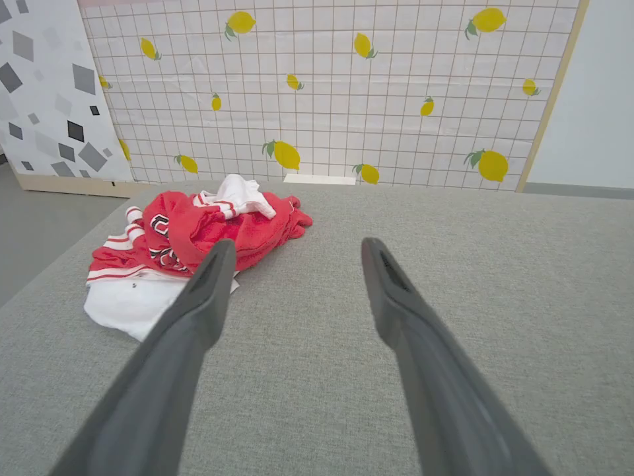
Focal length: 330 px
Query: Tell me how far into the scene point 105,447 sits, measured from the camera. Answer in centimeters. Tell me briefly.
Result: About 4.8 cm from the camera.
Query: point 288,17 or point 276,423 nearer to camera
Answer in a sentence.
Result: Point 276,423 is in front.
Query: Give the depth of point 4,315 relative to the camera. Answer in centimeters. Answer in a sentence.
Result: Point 4,315 sits about 28.1 cm away.
Query: Checking: how far is point 576,120 from my camera right now (centimeters)? Answer in a sentence.
Result: I'd estimate 100.8 cm.
Query: Looking at this photo, what's the depth of point 52,214 (centimeters)? Tell me briefly.
Result: About 109.2 cm from the camera.
Query: Point 511,402 — depth (centimeters)? Tell me briefly.
Result: 21.9 cm or so.
Query: Judging from the image, how far is point 511,402 from point 576,120 (centimeters)? Tell me briefly.
Result: 112.9 cm
Query: distance point 288,17 and point 105,447
Answer in centimeters. Tell me briefly.
Result: Close to 92.3 cm.
